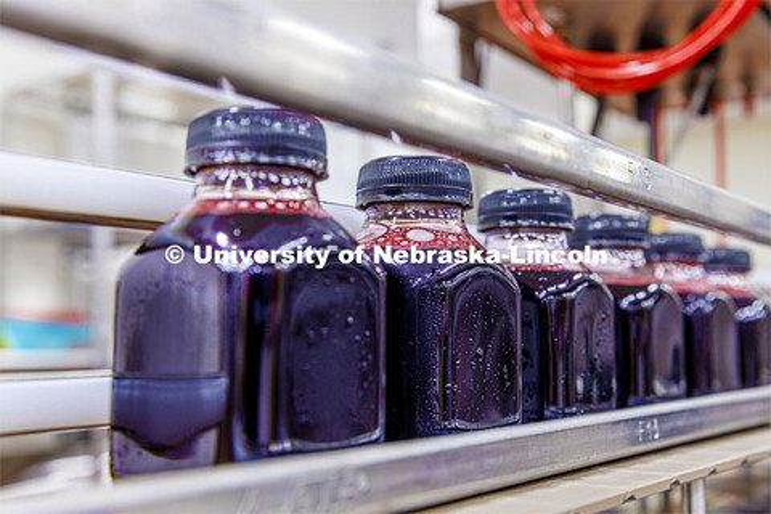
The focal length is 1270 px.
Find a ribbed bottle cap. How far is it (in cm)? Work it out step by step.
Pixel: (257, 138)
Edge pixels: (188, 137), (325, 142)
Size in the image = √((325 − 188)² + (142 − 137)²) = 137 px
Real size ≈ 4.2 cm
Depth = focal length × real size ÷ size in the image = 1270 × 4.2 ÷ 137 = 38.9 cm
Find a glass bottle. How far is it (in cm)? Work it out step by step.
Pixel: (246, 310)
Edge pixels: (224, 461), (275, 111)
Size in the image = √((275 − 224)² + (461 − 111)²) = 354 px
Real size ≈ 10.8 cm
Depth = focal length × real size ÷ size in the image = 1270 × 10.8 ÷ 354 = 38.7 cm
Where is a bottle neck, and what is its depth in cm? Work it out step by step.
Pixel: (257, 190)
Edge pixels: (196, 187), (317, 195)
Size in the image = √((317 − 196)² + (195 − 187)²) = 121 px
Real size ≈ 3.8 cm
Depth = focal length × real size ÷ size in the image = 1270 × 3.8 ÷ 121 = 39.9 cm
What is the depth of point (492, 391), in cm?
44.9
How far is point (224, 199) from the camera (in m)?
0.400
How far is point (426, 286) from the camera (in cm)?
44.4
